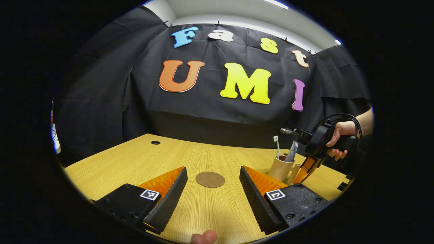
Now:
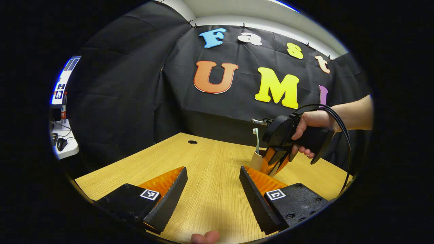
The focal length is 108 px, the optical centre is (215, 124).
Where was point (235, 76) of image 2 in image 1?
[201, 73]
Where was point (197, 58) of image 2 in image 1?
[164, 58]
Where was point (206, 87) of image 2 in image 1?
[171, 86]
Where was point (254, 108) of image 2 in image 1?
[219, 105]
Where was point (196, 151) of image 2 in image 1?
[154, 152]
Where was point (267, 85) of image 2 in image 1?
[234, 80]
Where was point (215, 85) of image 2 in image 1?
[180, 83]
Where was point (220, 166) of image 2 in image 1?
[174, 166]
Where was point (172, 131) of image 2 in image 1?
[139, 133]
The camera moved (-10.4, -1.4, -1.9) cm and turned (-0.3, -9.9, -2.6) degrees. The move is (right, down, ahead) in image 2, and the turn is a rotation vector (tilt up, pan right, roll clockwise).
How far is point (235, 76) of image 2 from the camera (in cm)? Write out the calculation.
In image 1: (201, 73)
Lens distortion: too large to triangulate
Depth by eye ≈ 64.9 cm
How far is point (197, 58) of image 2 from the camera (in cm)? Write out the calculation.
In image 1: (164, 58)
Lens distortion: too large to triangulate
Depth by eye ≈ 65.1 cm
